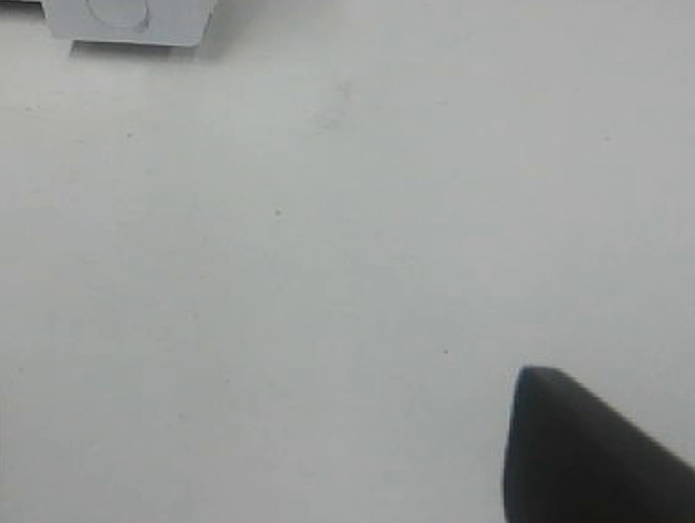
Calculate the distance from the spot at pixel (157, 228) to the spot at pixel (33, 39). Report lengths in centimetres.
17.8 cm
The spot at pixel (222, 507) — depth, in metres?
0.363 m
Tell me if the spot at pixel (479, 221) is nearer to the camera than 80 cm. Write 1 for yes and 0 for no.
1
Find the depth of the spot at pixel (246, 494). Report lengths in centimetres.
36.7 cm
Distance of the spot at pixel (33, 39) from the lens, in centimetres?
53.7 cm
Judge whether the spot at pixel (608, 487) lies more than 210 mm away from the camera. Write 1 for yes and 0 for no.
0
